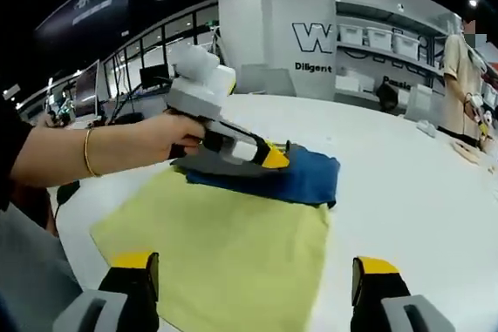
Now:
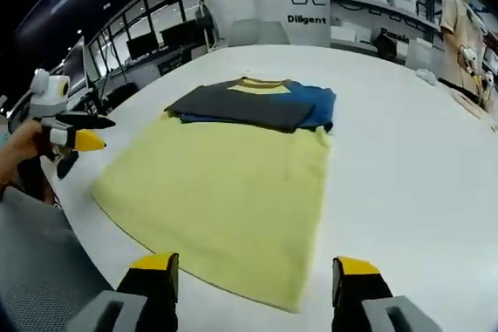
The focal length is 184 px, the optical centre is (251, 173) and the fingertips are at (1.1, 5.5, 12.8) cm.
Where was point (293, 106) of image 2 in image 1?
[298, 179]
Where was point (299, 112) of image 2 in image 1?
[304, 186]
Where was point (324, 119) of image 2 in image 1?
[327, 196]
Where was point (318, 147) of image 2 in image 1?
[320, 226]
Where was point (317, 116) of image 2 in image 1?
[322, 192]
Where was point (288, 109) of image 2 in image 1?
[293, 182]
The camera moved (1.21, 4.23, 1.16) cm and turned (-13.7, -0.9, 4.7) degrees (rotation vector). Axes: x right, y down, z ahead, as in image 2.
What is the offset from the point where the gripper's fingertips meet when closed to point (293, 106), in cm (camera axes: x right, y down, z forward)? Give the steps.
In image 1: (298, 179)
Lens distortion: too large to triangulate
Depth by eye ≈ 30.4 cm
Right of the camera ≈ 7.4 cm
Down from the camera ≈ -11.9 cm
Offset = (right, down, depth) - fingertips = (7.4, -11.9, 30.4) - (1.1, 5.5, 12.8) = (6.3, -17.4, 17.6) cm
Between the fingers? no
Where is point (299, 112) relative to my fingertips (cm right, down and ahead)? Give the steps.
In image 1: (304, 186)
Lens distortion: too large to triangulate
Depth by eye ≈ 28.8 cm
Right of the camera ≈ 8.0 cm
Down from the camera ≈ -10.2 cm
Offset = (right, down, depth) - fingertips = (8.0, -10.2, 28.8) - (1.1, 5.5, 12.8) = (6.9, -15.7, 16.0) cm
Between the fingers? no
